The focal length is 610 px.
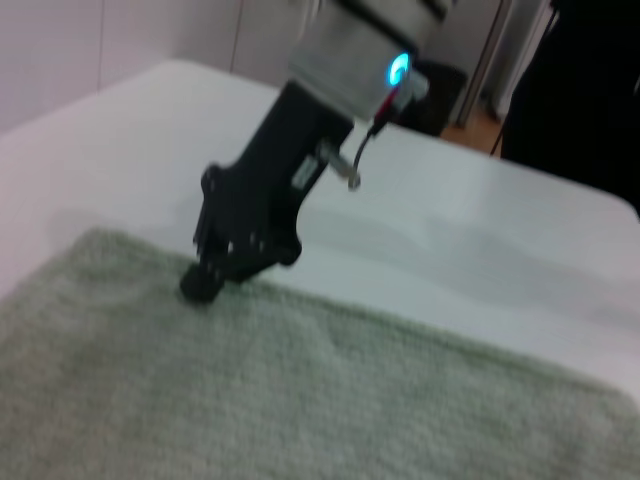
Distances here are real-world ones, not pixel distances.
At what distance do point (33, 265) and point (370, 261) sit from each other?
24.4 cm

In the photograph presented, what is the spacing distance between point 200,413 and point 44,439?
7.2 cm

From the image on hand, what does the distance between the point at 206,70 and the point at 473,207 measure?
401mm

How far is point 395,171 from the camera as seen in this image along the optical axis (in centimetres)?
66.2

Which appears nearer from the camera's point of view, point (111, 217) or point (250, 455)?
point (250, 455)

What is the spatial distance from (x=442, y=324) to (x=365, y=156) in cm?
29.1

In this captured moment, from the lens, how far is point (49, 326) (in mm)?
340

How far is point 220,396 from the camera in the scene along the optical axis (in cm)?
32.4

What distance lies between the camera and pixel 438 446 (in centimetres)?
32.8

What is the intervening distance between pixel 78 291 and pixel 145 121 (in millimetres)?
295

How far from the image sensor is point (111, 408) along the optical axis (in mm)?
302

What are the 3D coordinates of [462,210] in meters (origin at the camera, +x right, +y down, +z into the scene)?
(0.150, -0.032, 0.613)

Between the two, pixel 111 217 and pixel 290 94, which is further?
pixel 111 217

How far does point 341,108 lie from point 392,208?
27.0cm

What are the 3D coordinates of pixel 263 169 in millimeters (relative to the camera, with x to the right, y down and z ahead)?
(-28, -41, 342)

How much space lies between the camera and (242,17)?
100.1cm

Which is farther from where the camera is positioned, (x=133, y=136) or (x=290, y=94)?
(x=133, y=136)

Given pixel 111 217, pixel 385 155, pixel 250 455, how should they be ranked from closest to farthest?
pixel 250 455 → pixel 111 217 → pixel 385 155

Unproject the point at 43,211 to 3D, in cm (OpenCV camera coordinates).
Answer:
(-19.5, -2.2, 44.4)

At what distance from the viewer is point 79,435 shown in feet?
0.94

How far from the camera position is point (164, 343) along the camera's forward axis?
349 millimetres

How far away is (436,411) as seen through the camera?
348mm

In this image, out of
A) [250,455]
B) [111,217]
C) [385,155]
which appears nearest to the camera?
[250,455]
